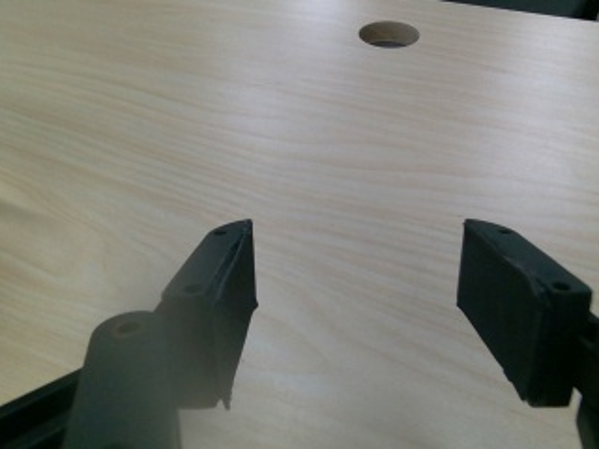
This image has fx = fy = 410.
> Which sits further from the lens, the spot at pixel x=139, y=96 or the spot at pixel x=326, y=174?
The spot at pixel x=139, y=96.
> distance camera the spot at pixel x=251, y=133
Approx. 25.1 centimeters.
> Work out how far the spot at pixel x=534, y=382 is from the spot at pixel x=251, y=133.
Approx. 21.1 centimeters.
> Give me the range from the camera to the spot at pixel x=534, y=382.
Approx. 7.1 centimeters.
